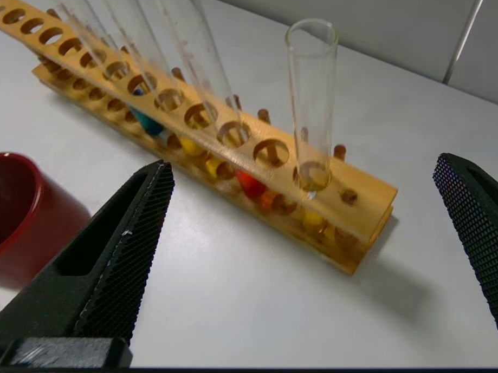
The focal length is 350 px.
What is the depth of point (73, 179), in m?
0.331
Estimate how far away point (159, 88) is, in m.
0.230
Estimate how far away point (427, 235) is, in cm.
27.4
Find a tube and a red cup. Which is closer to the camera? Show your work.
Tube: pixel (188, 27), depth: about 15.6 cm
Red cup: pixel (5, 217), depth: about 26.0 cm
Comparison: 15.6 < 26.0
Answer: tube
